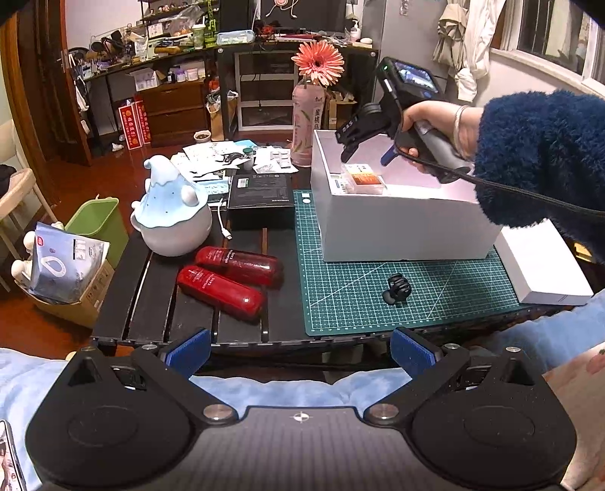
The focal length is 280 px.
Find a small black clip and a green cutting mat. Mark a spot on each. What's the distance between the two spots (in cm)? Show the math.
Small black clip: pixel (397, 293), depth ≈ 33.7 cm
Green cutting mat: pixel (359, 314), depth ≈ 34.1 cm
Offset across the image ≈ 5.4 cm
Depth offset = 34.1 − 33.7 = 0.4 cm
Distance = √(offset across the image² + depth offset²) = √(5.4² + 0.4²) = 5.4 cm
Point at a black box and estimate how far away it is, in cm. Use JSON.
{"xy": [261, 193], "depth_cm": 43.0}
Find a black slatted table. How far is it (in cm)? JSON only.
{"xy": [151, 287], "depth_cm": 35.2}
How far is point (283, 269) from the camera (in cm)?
38.6
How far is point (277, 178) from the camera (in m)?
0.47
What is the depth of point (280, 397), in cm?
27.5
